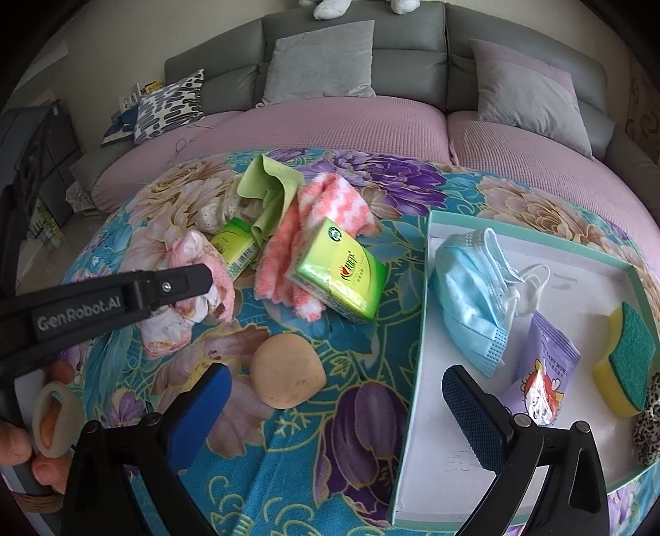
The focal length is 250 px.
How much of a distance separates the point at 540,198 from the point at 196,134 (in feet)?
3.29

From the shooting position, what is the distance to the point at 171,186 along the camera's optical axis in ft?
1.19

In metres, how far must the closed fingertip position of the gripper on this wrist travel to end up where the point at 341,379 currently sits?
0.04

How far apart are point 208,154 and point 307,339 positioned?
517 millimetres

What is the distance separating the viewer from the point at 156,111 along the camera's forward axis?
0.73 meters

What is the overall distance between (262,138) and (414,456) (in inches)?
22.71

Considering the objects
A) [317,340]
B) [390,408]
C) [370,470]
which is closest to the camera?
[370,470]

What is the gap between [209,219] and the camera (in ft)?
0.83

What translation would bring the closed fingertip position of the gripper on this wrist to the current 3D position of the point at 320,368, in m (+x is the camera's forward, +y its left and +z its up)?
(0.027, 0.010, -0.013)

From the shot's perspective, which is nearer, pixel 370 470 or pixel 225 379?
pixel 225 379

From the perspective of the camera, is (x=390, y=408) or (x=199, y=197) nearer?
(x=390, y=408)

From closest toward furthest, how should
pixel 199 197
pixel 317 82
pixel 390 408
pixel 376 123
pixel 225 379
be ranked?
pixel 225 379 < pixel 390 408 < pixel 199 197 < pixel 376 123 < pixel 317 82

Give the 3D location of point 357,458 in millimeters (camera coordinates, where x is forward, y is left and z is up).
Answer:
(130, -14, -102)

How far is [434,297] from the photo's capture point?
0.601 ft

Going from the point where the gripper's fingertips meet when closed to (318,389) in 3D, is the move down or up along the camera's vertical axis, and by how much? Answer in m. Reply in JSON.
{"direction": "down", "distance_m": 0.026}

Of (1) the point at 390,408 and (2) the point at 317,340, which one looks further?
(2) the point at 317,340

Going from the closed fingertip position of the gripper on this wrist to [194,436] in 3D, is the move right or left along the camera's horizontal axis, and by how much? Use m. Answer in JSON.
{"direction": "left", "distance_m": 0.051}

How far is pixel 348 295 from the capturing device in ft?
0.53

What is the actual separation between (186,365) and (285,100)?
0.82 metres

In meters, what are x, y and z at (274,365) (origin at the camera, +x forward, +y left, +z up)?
(0.154, 0.038, -0.047)

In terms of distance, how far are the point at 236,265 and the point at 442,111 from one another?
90.1 cm

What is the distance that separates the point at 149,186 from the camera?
38.9 cm

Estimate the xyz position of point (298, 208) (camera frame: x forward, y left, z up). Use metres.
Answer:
(0.204, 0.030, 0.070)

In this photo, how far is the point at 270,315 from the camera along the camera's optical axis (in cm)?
19.4

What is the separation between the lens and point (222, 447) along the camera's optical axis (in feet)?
0.45

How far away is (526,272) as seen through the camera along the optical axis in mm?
158

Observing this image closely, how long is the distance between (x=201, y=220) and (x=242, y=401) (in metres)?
0.20
